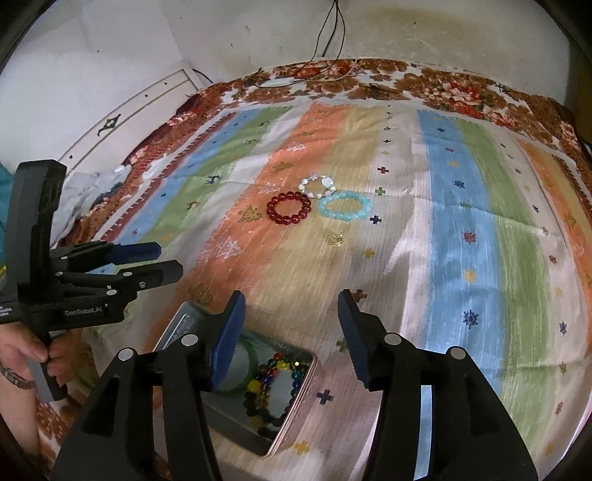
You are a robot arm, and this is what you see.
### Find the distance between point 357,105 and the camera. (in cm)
56.0 cm

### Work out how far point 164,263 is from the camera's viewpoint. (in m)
0.156 m

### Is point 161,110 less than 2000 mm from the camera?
yes

